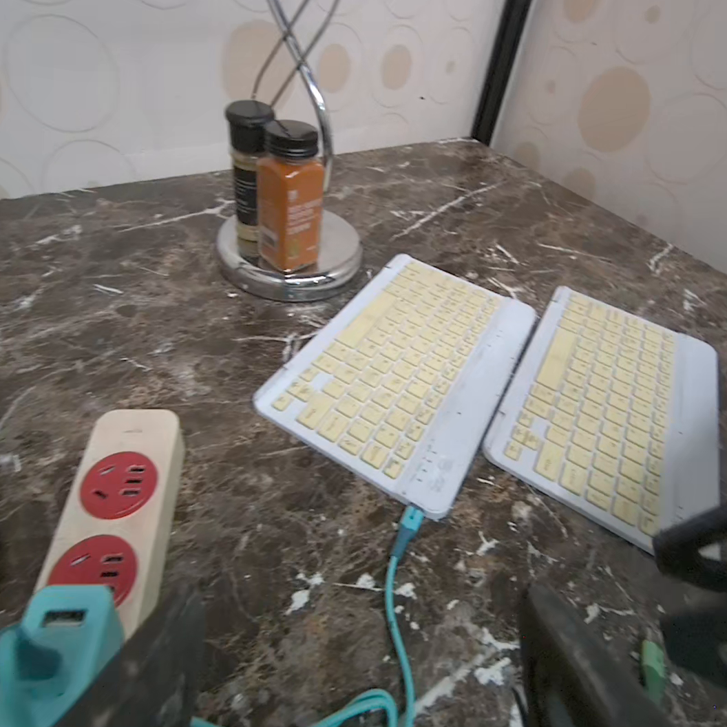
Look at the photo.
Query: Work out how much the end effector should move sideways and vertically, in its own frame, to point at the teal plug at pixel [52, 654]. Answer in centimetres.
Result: 9.5 cm left; 5.7 cm down
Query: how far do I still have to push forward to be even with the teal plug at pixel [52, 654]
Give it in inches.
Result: 1.0 in
